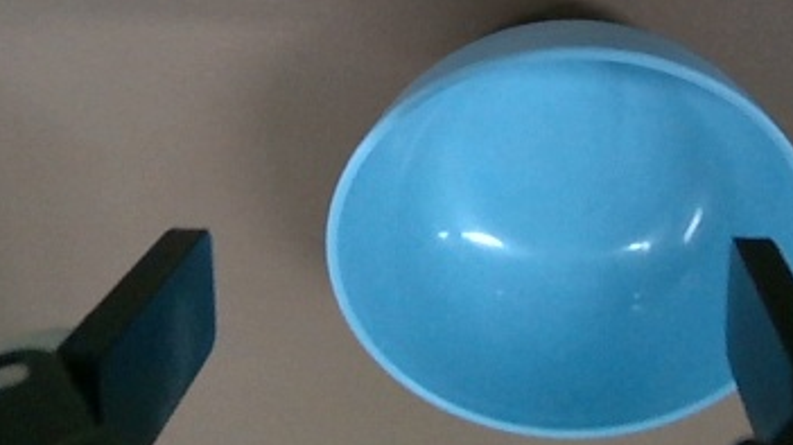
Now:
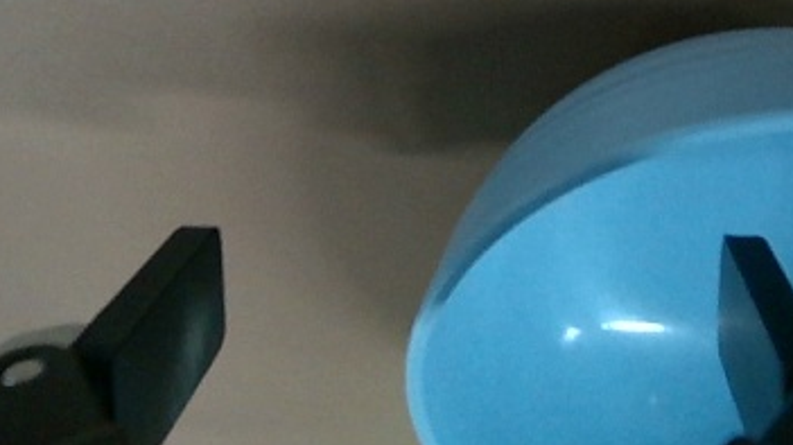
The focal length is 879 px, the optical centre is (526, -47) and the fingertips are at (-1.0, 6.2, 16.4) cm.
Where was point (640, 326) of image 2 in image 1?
[491, 242]
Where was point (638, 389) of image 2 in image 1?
[487, 284]
